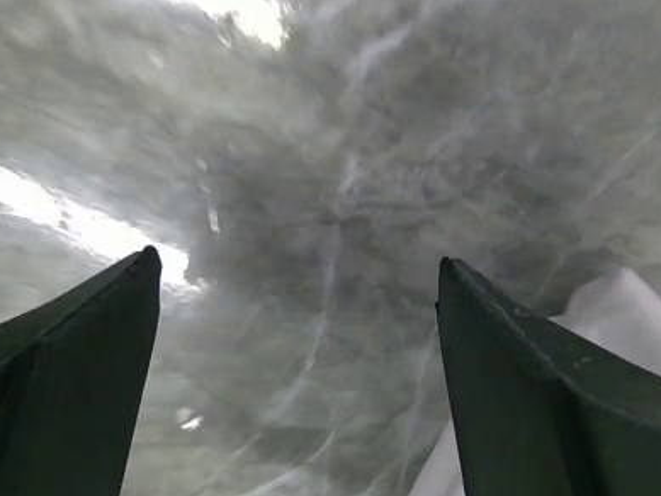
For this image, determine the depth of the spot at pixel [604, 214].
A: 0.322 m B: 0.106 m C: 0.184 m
C
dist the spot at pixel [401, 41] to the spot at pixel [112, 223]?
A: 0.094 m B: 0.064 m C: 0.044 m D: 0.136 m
A
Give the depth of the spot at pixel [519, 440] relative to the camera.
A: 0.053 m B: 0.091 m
B
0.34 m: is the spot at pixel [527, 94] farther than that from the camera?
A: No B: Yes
A
